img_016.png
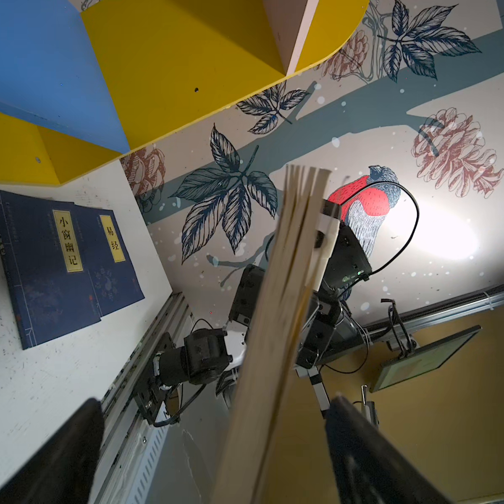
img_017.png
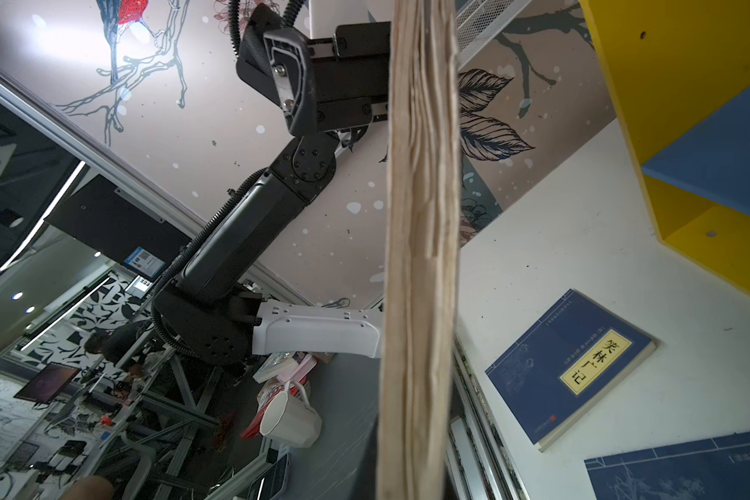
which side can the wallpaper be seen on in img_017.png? left
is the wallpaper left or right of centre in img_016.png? right
